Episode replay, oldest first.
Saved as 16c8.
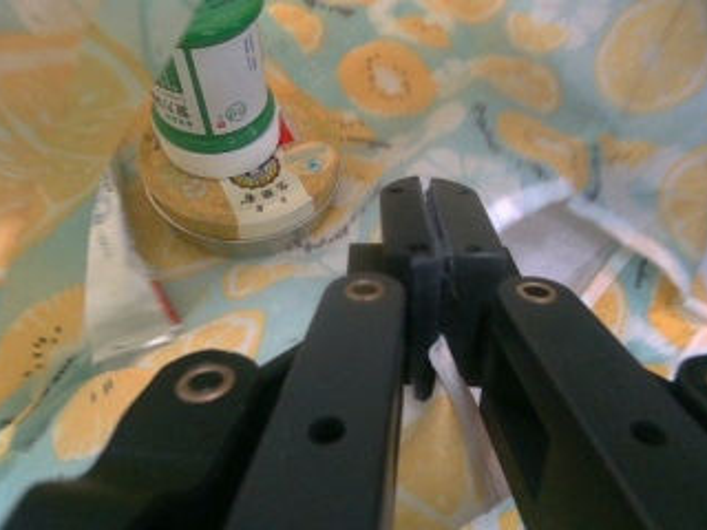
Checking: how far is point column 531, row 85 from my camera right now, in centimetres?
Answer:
24.2 centimeters
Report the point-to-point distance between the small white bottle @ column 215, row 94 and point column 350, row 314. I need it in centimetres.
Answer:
10.4 centimeters
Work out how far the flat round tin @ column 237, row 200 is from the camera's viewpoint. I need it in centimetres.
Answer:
17.9 centimeters
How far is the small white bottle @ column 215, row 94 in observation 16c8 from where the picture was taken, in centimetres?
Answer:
14.7 centimeters
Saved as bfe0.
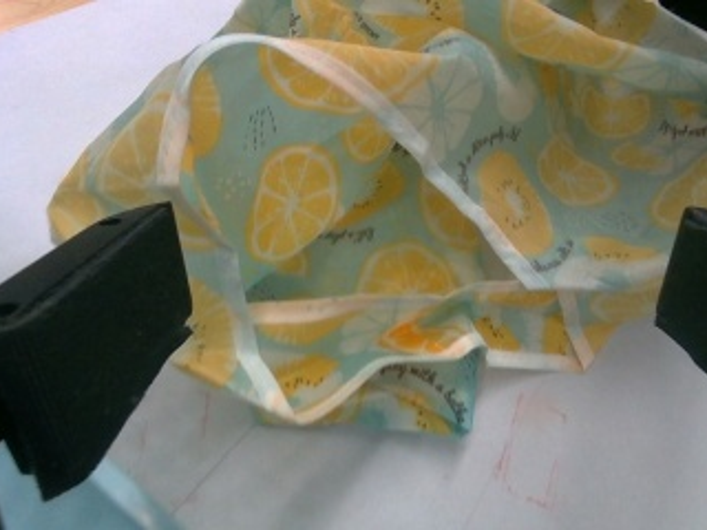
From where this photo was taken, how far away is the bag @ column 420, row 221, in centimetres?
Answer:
20.7 centimeters
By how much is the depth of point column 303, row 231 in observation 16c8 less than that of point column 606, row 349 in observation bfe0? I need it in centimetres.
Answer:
4.5 centimeters
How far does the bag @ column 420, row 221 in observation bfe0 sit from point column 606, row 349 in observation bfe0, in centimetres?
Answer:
12.5 centimeters
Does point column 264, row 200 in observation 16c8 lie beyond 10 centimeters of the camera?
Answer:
yes
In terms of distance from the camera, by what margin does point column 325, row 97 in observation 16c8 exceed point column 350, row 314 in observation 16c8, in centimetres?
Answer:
15.8 centimeters
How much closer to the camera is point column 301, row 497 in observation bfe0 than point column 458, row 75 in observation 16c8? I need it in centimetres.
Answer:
5.5 centimeters
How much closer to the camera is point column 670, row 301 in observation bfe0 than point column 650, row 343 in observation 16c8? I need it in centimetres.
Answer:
12.2 centimeters
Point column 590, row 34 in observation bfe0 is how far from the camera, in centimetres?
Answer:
17.7 centimeters
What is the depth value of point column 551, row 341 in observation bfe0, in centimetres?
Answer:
23.1 centimeters
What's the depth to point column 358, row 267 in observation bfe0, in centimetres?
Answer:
20.5 centimeters
